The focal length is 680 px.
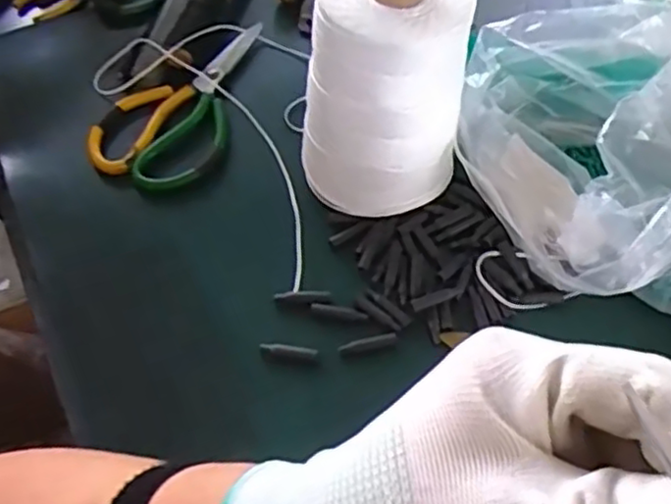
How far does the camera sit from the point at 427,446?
19.0cm

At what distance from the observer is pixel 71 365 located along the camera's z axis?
1.473ft

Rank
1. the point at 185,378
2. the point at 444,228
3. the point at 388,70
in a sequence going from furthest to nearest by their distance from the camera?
1. the point at 444,228
2. the point at 185,378
3. the point at 388,70

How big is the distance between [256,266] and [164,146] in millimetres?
131

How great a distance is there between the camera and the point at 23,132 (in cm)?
54.8

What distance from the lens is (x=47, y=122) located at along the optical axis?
55.3 cm

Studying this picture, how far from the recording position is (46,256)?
498 millimetres

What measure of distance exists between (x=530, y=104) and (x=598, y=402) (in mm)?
365

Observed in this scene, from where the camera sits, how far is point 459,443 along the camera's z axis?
0.614ft

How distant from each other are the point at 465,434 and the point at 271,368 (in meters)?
0.264

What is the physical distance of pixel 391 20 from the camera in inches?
15.23

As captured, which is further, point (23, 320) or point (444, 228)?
point (23, 320)

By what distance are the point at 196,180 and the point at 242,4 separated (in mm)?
217

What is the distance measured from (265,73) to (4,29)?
25.0 cm

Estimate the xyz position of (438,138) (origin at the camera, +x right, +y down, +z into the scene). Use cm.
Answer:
(6.9, -7.6, 45.0)

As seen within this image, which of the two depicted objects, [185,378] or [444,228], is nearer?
[185,378]

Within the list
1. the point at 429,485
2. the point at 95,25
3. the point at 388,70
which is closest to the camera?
the point at 429,485

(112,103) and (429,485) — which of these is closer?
(429,485)

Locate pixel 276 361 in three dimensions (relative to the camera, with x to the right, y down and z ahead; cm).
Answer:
(-3.7, 7.0, 44.1)

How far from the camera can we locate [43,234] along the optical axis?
50.8 centimetres

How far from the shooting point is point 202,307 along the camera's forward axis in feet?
1.550

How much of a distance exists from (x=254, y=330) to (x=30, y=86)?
12.40 inches

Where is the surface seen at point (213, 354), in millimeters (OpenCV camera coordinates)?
(-79, 67, 449)
